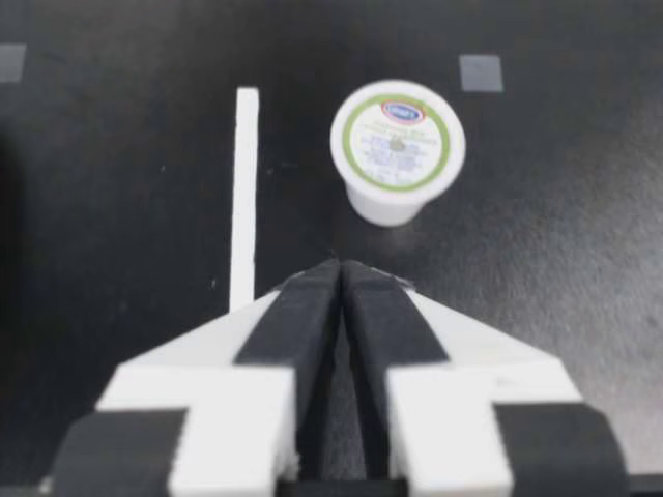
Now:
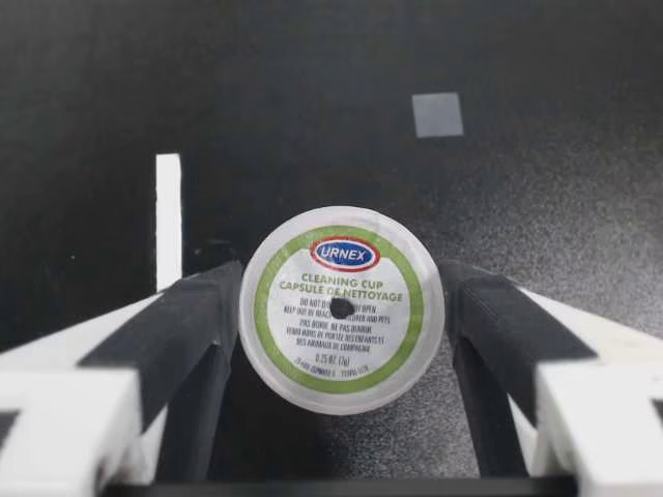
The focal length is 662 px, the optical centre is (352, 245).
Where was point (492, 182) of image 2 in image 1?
[526, 133]
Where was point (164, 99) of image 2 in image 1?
[246, 44]
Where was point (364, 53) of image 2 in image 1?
[420, 17]
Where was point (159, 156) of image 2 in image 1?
[240, 90]
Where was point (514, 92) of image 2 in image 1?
[548, 59]
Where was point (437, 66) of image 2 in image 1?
[482, 33]
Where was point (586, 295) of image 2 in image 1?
[603, 232]
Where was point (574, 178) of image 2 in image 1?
[596, 134]
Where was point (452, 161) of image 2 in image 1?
[492, 112]
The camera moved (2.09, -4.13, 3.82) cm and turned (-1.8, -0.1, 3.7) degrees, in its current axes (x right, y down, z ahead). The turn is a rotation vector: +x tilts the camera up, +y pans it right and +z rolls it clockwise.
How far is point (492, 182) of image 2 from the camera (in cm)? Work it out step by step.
In image 1: (526, 133)
Lens distortion: small
Corrected for the turn = (526, 133) rotated by (1.8, 0.1, -3.7) degrees = (520, 100)
Parallax in y = 100 - 182 = -82 px
Pixels from centre = 100 - 245 = -145 px
Depth = (focal length * move down - pixels from centre * move ahead) / parallax = (662 * (-4.13) - (-145) * 3.82) / (-82) = (-2734.06 - (-553.9)) / (-82) = -2180.16 / (-82) = 26.6 cm
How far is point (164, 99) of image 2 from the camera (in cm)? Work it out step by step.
In image 1: (246, 44)
Lens distortion: small
Corrected for the turn = (246, 44) rotated by (1.8, 0.1, -3.7) degrees = (233, 28)
Parallax in y = 28 - 99 = -71 px
Pixels from centre = 28 - 245 = -217 px
Depth = (focal length * move down - pixels from centre * move ahead) / parallax = (662 * (-4.13) - (-217) * 3.82) / (-71) = (-2734.06 - (-828.94)) / (-71) = -1905.12 / (-71) = 26.8 cm
